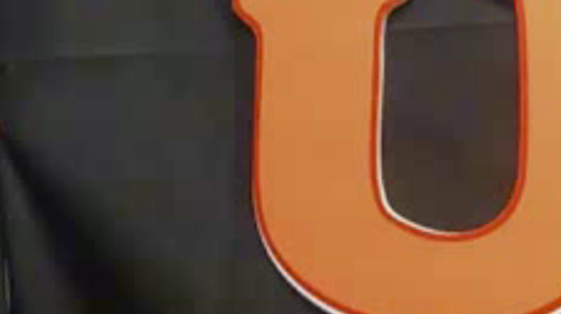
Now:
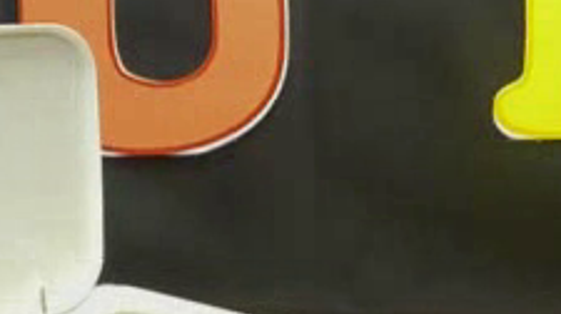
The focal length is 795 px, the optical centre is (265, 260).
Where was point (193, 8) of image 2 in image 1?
[491, 128]
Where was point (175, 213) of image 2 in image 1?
out of view
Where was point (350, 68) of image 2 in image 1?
out of view
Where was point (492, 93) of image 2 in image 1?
out of view
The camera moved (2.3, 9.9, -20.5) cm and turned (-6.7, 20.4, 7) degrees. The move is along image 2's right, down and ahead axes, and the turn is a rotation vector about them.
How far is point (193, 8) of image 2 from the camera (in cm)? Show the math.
Match in image 1: (491, 128)
Lens distortion: too large to triangulate
Depth ≈ 68.9 cm
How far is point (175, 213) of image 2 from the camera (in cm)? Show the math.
Match in image 1: out of view, so can't triangulate
Depth ≈ 75.5 cm
